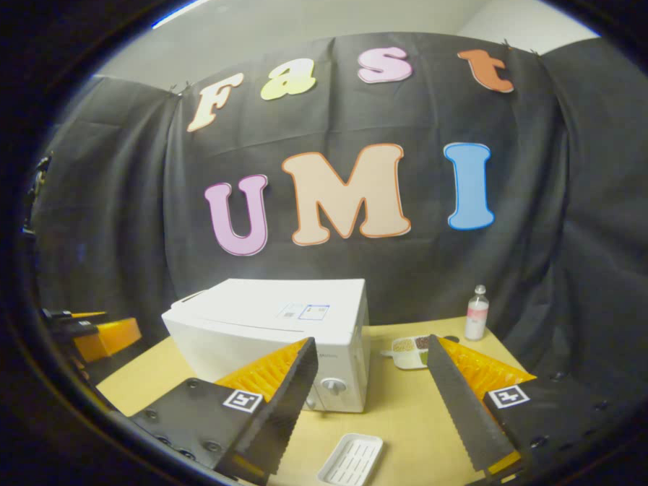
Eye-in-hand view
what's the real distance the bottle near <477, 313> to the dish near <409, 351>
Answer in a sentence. The distance of the bottle near <477, 313> from the dish near <409, 351> is about 218 mm.
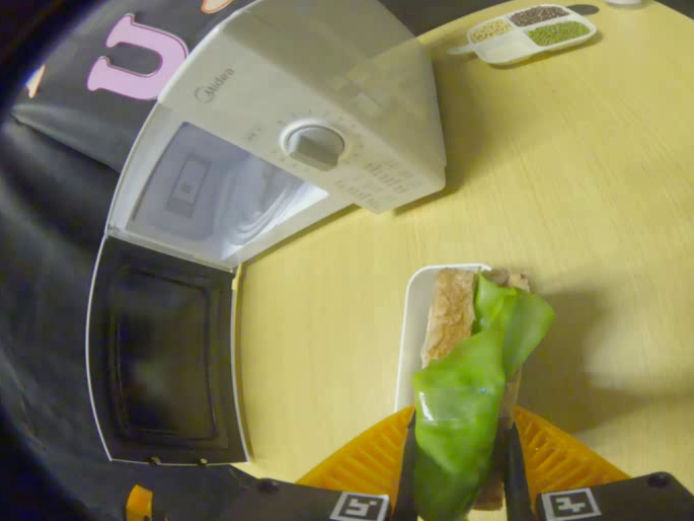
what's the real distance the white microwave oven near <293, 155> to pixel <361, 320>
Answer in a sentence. The distance of the white microwave oven near <293, 155> from pixel <361, 320> is about 183 mm.
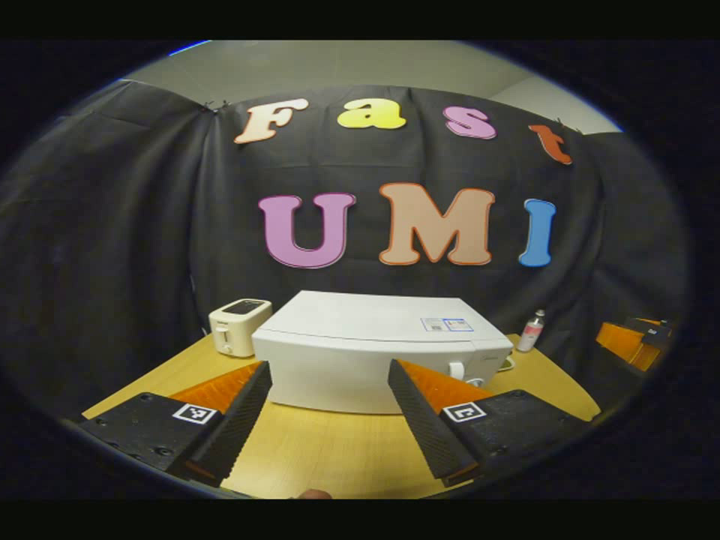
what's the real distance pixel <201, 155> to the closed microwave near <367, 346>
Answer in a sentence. The distance of pixel <201, 155> from the closed microwave near <367, 346> is about 1000 mm.
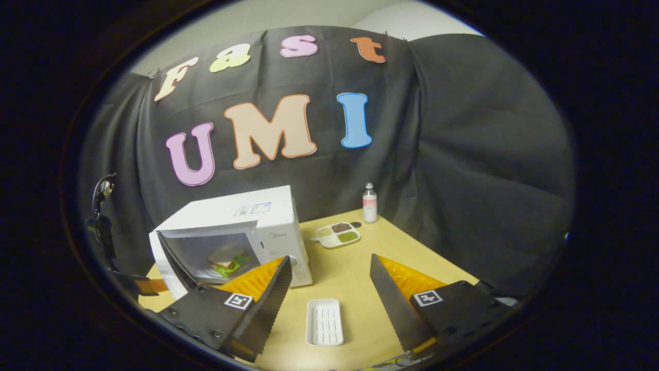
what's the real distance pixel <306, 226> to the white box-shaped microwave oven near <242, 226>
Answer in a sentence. The distance of pixel <306, 226> from the white box-shaped microwave oven near <242, 226> is about 442 mm.
